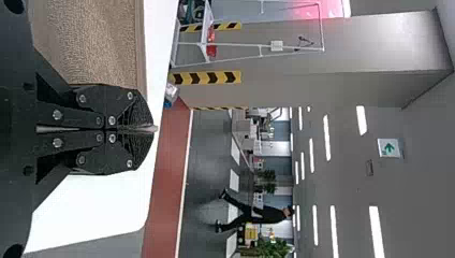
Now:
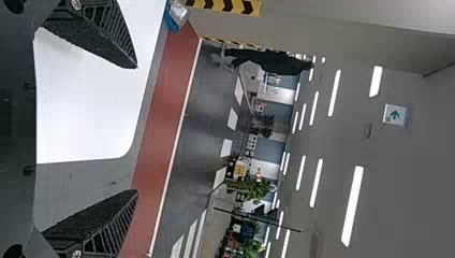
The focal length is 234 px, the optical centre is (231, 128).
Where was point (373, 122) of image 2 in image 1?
[372, 158]
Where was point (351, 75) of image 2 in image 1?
[338, 118]
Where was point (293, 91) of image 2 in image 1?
[287, 143]
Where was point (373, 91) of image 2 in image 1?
[363, 129]
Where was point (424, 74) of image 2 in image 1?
[401, 107]
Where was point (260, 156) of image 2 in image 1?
[269, 214]
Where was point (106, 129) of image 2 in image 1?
[126, 207]
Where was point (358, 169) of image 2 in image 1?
[373, 210]
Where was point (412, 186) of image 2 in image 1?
[433, 217]
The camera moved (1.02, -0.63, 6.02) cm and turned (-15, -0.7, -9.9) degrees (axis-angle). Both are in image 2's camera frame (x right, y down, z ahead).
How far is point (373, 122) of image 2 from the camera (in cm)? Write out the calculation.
Same point in image 1: (372, 158)
Lens distortion: small
Corrected for the turn = (372, 158) rotated by (15, 0.7, 9.9) degrees = (372, 121)
Parallax in x = 372 - 373 = -1 px, too small to triangulate
Depth ≈ 359.8 cm
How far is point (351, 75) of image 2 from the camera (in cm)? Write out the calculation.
Same point in image 1: (338, 118)
Lens distortion: small
Corrected for the turn = (338, 118) rotated by (15, 0.7, 9.9) degrees = (351, 75)
Parallax in x = 351 - 351 = 0 px, too small to triangulate
Depth ≈ 516.9 cm
